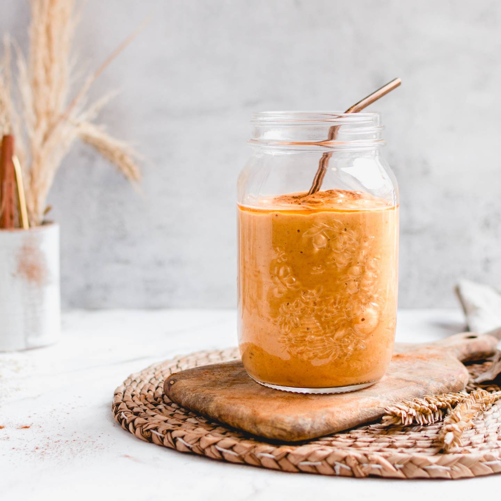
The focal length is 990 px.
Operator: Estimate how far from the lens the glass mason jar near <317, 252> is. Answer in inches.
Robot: 22.9 in
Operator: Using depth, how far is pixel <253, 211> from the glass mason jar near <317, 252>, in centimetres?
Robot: 4.9 cm
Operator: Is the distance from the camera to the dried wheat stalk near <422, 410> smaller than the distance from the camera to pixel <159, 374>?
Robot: yes
